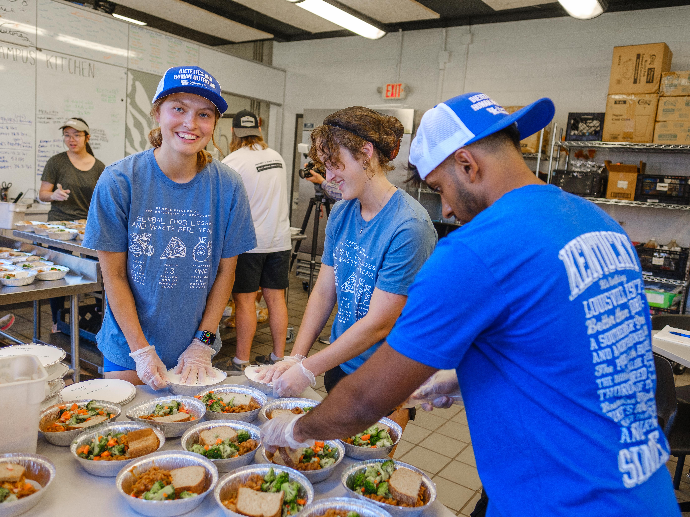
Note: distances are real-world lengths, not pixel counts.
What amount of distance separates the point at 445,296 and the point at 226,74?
656cm

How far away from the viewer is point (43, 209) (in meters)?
4.92

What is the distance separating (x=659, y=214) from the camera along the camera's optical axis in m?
5.01

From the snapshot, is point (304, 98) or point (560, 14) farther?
point (304, 98)

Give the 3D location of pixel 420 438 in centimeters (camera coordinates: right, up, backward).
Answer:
(44, -104, -293)

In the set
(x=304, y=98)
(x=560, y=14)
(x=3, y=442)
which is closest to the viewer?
(x=3, y=442)

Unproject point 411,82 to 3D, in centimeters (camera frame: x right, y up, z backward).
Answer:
(85, 225, -649)

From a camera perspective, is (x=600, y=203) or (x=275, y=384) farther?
(x=600, y=203)

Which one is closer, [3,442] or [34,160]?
[3,442]

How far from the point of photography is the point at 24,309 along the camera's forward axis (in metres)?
4.72

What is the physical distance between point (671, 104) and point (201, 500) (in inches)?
194

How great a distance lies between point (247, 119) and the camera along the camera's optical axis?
3568 mm

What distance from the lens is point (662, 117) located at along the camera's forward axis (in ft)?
14.6

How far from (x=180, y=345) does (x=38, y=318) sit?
7.93 feet

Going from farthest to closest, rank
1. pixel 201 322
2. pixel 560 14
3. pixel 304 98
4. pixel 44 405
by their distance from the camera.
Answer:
pixel 304 98, pixel 560 14, pixel 201 322, pixel 44 405

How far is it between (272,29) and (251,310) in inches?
199

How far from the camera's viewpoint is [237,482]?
3.58ft

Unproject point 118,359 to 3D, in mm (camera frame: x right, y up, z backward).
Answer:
(-756, -338, -1665)

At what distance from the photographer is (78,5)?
5.05m

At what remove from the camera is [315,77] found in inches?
285

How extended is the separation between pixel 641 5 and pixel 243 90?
4.71 metres

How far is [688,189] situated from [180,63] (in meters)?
5.52

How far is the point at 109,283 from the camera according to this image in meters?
1.61
